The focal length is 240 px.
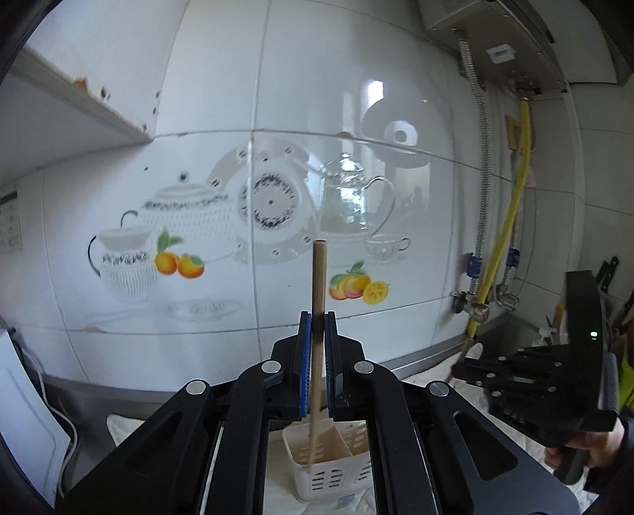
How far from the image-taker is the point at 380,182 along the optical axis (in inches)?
12.65

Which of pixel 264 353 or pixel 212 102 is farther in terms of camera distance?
pixel 264 353

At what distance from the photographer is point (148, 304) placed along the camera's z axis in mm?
254

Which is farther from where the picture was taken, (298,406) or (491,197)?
(491,197)

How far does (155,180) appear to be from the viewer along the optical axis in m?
0.23

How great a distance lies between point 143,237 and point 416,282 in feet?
1.33

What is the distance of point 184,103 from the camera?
216mm

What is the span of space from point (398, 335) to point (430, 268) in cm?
13.0

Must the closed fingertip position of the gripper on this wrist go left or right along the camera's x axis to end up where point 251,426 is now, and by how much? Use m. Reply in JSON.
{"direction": "left", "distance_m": 0.017}

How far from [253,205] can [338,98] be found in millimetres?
182

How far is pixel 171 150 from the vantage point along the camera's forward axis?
8.90 inches

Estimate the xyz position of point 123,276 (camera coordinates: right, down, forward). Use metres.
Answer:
(-0.247, 0.025, 0.235)

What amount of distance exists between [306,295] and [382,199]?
168 mm

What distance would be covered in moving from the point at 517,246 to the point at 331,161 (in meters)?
0.56

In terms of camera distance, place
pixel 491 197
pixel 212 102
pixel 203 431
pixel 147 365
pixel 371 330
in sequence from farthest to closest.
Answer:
pixel 491 197
pixel 371 330
pixel 147 365
pixel 212 102
pixel 203 431

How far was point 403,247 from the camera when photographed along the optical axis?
1.174 feet

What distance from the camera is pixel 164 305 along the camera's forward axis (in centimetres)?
26.2

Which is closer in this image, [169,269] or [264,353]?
[169,269]

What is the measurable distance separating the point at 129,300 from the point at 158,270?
0.07 metres

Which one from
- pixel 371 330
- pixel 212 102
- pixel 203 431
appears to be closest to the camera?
pixel 203 431

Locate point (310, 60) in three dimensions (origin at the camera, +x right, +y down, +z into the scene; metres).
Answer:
(-0.011, -0.262, 0.249)

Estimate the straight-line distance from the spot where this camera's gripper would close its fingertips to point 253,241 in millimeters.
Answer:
181

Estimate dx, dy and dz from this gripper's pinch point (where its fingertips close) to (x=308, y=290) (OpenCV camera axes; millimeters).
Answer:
(-14, 11, 192)

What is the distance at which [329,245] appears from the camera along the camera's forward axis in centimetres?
31.8

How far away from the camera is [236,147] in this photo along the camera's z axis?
252 mm

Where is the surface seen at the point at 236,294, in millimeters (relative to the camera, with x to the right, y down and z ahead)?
(-103, 47, 292)

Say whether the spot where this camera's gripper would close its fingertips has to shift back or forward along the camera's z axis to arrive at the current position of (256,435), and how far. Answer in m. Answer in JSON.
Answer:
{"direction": "back", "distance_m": 0.083}
